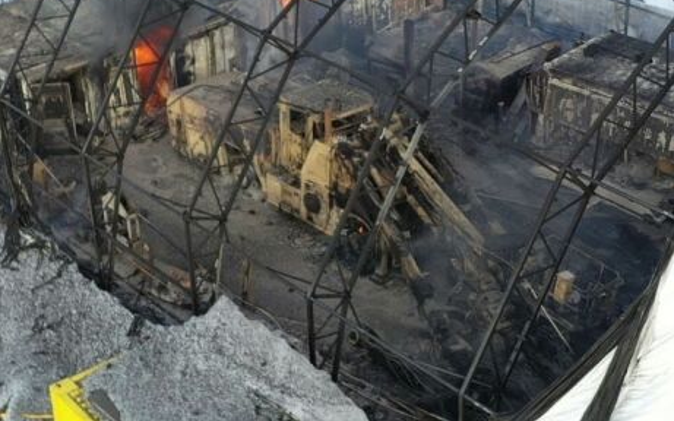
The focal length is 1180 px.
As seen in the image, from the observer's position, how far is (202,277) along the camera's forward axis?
2085cm

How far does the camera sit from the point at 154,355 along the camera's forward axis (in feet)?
57.8

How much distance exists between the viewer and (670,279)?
13667mm

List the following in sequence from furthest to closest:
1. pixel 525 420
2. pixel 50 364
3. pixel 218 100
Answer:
1. pixel 218 100
2. pixel 50 364
3. pixel 525 420

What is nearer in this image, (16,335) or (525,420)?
(525,420)

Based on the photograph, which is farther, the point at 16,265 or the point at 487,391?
the point at 16,265

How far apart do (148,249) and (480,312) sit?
6624 mm

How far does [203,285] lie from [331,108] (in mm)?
4686

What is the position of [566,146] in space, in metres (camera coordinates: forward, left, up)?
(26.81, -5.25, 1.46)

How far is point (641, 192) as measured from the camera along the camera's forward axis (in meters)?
25.0

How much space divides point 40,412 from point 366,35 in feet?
51.1

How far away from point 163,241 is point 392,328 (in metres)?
5.53

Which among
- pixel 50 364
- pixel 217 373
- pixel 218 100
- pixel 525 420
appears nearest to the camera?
pixel 525 420

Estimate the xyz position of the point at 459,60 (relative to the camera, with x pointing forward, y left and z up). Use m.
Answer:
(28.07, -2.94, 3.59)

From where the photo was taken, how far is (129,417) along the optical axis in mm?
16222

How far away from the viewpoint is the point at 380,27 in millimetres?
32540

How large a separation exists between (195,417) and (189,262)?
168 inches

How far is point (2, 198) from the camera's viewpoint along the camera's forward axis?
82.6 feet

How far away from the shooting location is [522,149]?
1703 cm

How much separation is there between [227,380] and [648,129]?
1232 centimetres

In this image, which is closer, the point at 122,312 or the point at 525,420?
the point at 525,420

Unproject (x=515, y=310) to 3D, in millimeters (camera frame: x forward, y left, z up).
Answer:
(20246, -3064, -1717)

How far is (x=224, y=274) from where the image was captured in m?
22.3
